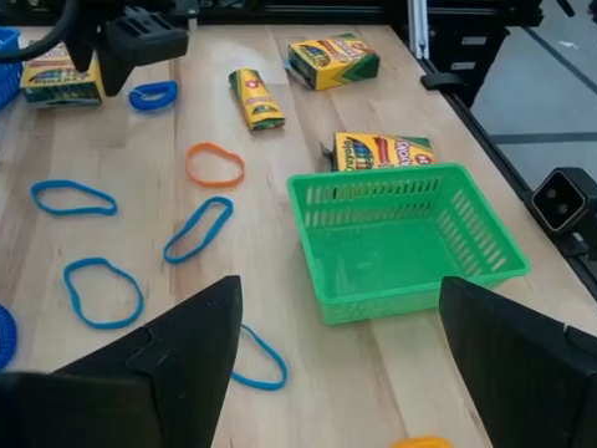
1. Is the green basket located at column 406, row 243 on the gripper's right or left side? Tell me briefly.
Should be right.
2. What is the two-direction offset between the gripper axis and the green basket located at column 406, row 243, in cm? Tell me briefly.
You'd move 7 cm right and 8 cm down.
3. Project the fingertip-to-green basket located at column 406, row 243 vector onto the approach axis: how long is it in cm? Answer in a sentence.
The green basket located at column 406, row 243 is 23 cm ahead.
